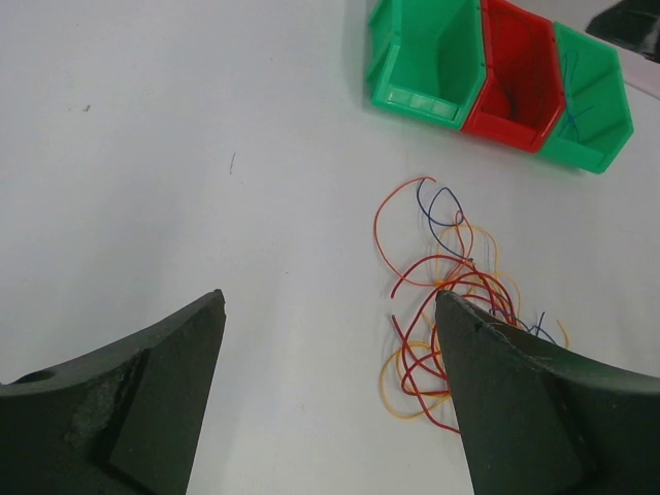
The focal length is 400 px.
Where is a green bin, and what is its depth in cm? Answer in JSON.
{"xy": [427, 69], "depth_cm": 53.9}
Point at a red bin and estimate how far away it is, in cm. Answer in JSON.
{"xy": [519, 107], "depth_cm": 55.7}
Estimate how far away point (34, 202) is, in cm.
33.5
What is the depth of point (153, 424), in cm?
9.0
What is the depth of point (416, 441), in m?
0.392
